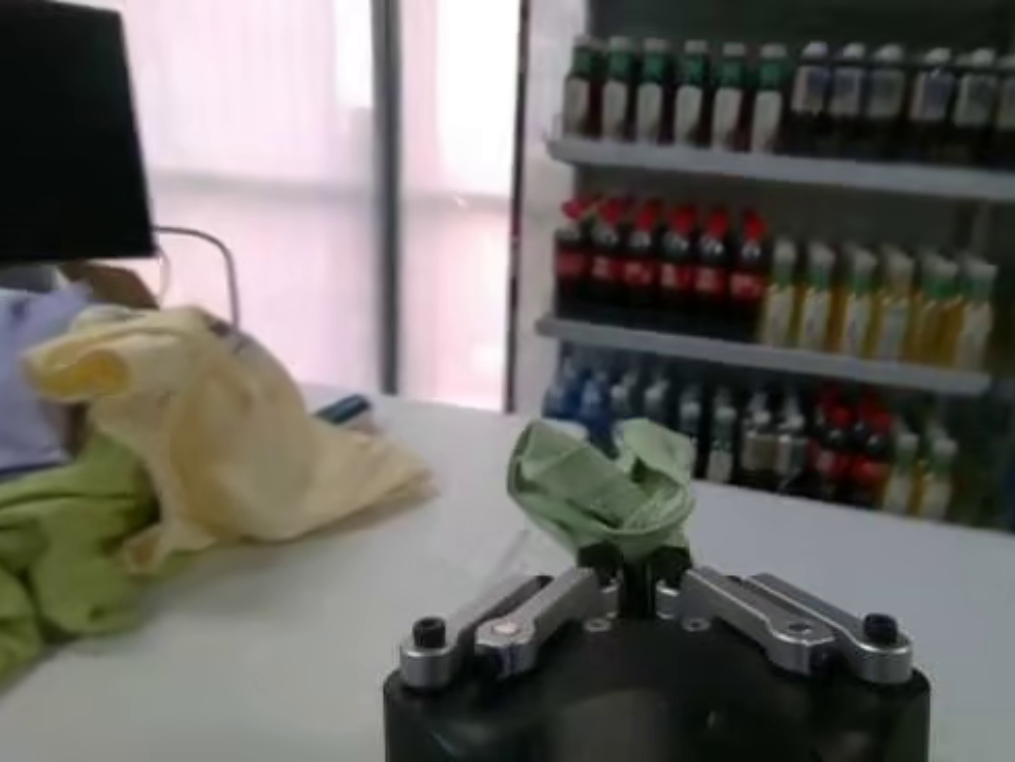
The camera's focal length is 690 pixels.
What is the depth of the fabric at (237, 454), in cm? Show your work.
Real size ≈ 16.6 cm
Edges: (190, 309), (266, 540)
Apparent size = sqrt((266 - 190)^2 + (540 - 309)^2) = 243 px
Depth = focal length * real size / apparent size = 690 * 16.6 / 243 = 47.1 cm
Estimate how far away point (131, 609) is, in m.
0.40
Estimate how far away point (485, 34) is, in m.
1.97
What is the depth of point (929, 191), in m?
1.22
